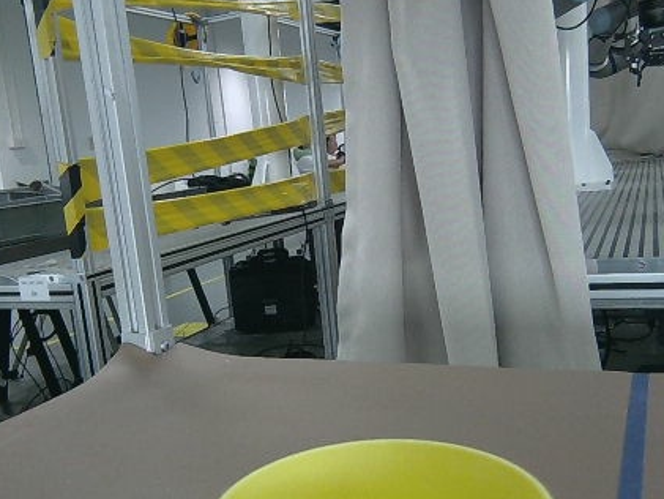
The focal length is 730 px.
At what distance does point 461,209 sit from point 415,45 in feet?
0.746

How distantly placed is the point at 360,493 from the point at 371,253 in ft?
2.903

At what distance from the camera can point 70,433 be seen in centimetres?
46.7

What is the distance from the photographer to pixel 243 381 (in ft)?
1.770

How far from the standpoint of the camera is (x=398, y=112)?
3.431 ft

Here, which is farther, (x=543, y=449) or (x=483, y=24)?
(x=483, y=24)

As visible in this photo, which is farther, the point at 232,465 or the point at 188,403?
the point at 188,403

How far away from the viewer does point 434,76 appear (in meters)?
0.989

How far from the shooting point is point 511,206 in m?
0.996

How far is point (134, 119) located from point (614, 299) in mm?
706

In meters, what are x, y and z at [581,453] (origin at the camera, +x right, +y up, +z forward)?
(0.127, -0.104, 0.374)

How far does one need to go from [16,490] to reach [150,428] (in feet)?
0.303

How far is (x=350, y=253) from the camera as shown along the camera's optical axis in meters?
1.105

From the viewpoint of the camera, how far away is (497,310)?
40.12 inches

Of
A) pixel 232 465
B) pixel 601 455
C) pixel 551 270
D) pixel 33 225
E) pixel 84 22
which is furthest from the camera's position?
pixel 33 225

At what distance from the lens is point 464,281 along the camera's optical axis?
993 mm

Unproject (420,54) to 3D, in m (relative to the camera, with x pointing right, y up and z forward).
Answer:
(0.117, 0.259, 0.993)

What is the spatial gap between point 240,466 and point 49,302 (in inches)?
45.84

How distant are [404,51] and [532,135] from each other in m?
0.204

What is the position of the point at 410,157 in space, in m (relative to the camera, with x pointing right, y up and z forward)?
(0.112, 0.131, 1.054)

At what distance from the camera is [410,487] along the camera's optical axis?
19.3 centimetres

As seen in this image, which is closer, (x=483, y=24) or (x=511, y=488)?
(x=511, y=488)

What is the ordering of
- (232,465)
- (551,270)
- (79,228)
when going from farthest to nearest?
1. (79,228)
2. (551,270)
3. (232,465)
